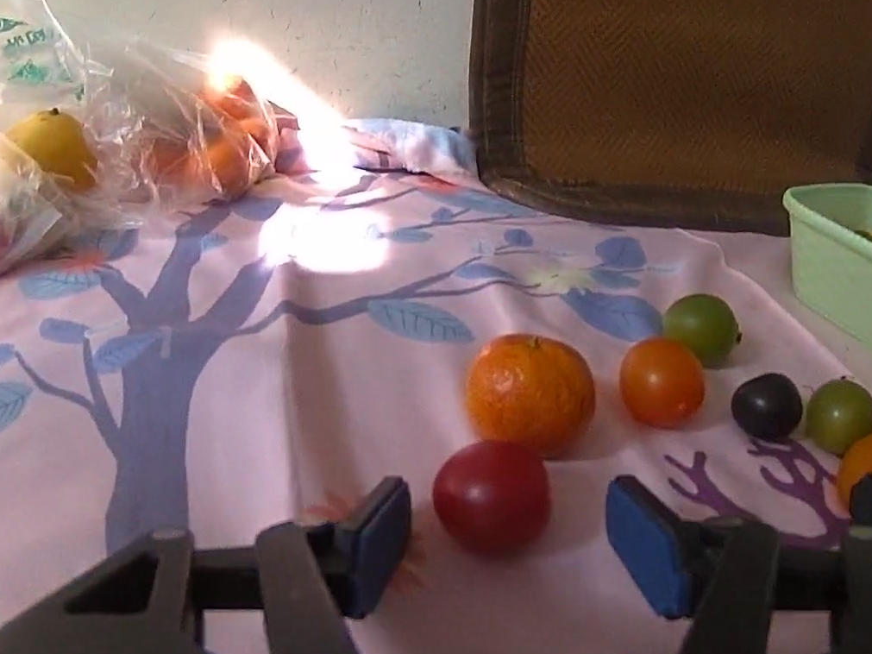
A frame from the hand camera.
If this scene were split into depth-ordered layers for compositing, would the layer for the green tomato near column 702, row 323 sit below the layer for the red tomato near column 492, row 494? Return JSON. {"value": "yes"}
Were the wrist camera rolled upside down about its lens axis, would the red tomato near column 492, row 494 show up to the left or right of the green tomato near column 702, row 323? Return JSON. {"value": "right"}
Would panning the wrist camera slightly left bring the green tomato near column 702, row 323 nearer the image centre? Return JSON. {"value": "no"}
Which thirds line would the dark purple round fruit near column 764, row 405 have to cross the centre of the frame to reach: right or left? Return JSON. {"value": "left"}
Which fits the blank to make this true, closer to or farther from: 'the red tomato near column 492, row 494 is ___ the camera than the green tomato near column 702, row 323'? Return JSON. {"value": "closer to"}
